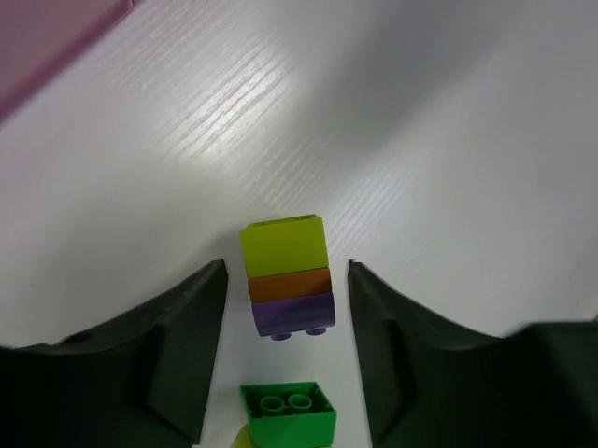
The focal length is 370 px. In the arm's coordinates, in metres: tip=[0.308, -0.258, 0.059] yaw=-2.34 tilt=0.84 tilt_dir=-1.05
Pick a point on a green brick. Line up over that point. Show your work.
Green brick: pixel (286, 411)
Spot straight below the gripper: (286, 269)
Offset right in the picture ≈ 0.009 m
Offset up in the picture ≈ -0.086 m
Picture right, in the arm's axes = (cos(yaw), sin(yaw)) = (cos(-2.34), sin(-2.34)) = (-0.696, -0.718)
Picture up, in the arm's axes = (-sin(yaw), cos(yaw)) = (0.718, -0.696)
Move = offset right × picture right + offset up × picture up = 0.009 × (-0.696, -0.718) + (-0.086) × (0.718, -0.696) = (-0.068, 0.053) m
New position = tip + move = (0.308, -0.258) + (-0.068, 0.053) = (0.240, -0.205) m
Distance to move = √((-0.068)² + 0.053²) = 0.086 m
Already lined up (within 0.02 m)? 0.086 ≥ 0.02, so no
